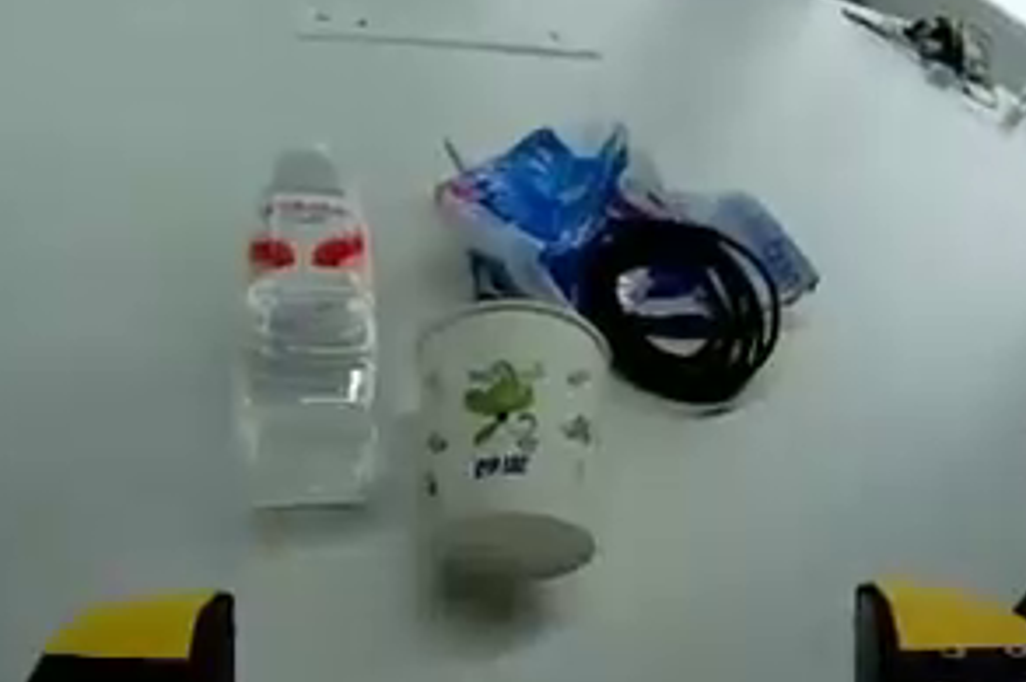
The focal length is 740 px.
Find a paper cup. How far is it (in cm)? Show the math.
Position in the image: (509, 368)
Opposite edges: (514, 302), (514, 578)
Span in the image = 578 - 302 = 276 px
Physical span ≈ 9.6 cm
Depth = focal length * physical span / span in the image = 740 * 9.6 / 276 = 25.7 cm
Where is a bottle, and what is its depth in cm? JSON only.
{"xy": [306, 306], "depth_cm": 24.7}
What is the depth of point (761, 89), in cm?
78.3
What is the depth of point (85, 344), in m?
0.258
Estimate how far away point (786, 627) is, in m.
0.260
